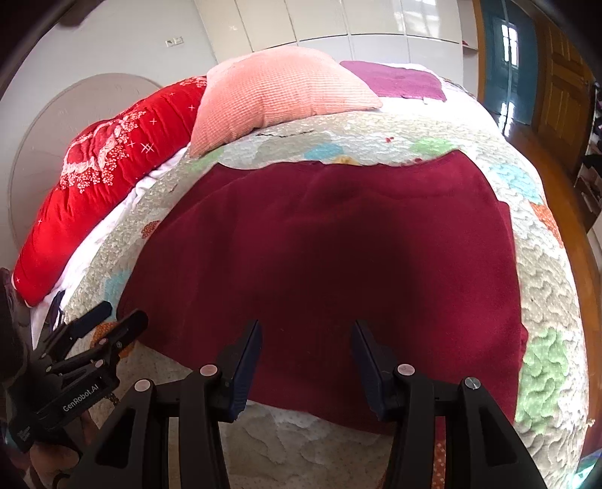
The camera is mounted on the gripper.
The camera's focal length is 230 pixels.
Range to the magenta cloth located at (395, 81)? 17.8in
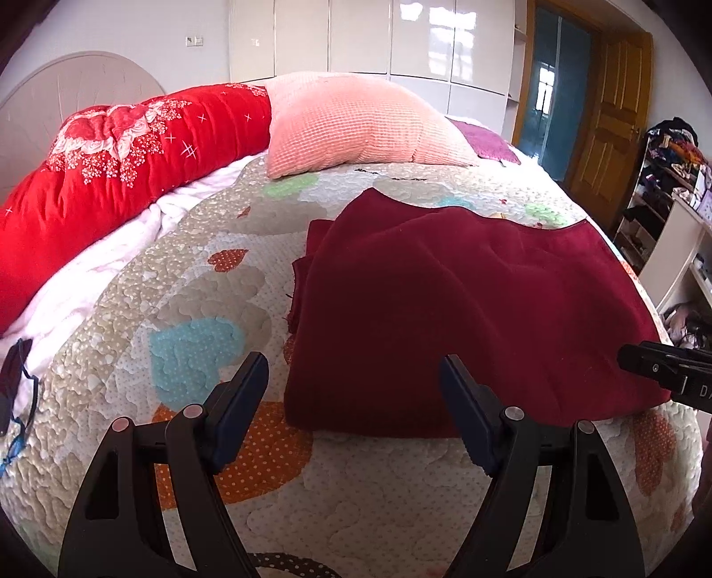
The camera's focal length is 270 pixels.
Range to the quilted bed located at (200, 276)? 9.8in
